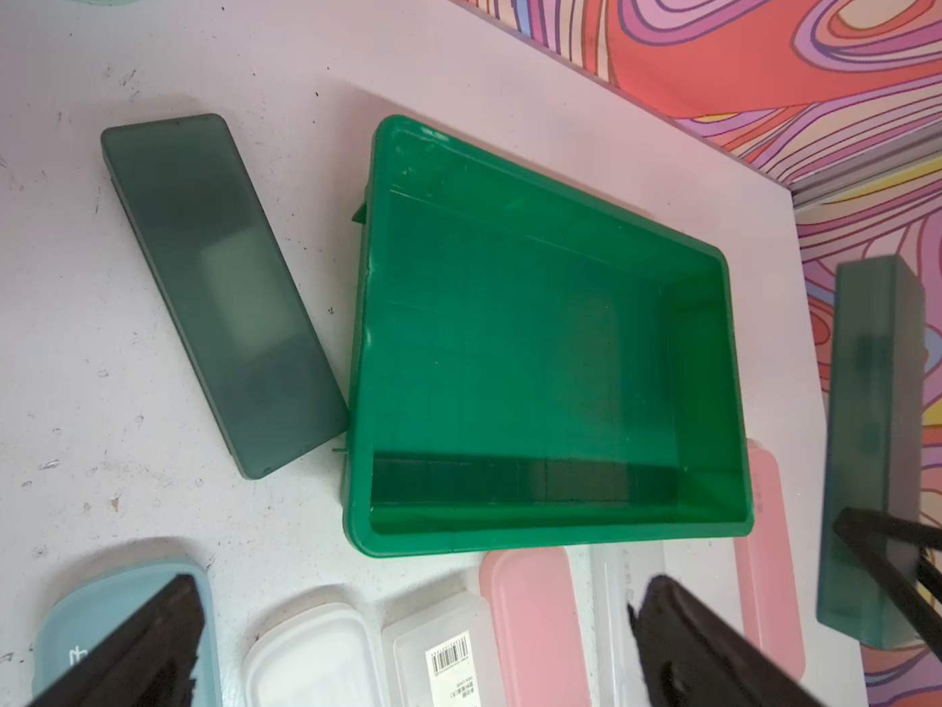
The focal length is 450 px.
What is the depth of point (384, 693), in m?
0.285
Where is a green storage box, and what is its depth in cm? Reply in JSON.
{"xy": [549, 395], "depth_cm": 38.4}
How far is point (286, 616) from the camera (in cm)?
26.7
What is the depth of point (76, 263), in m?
0.247
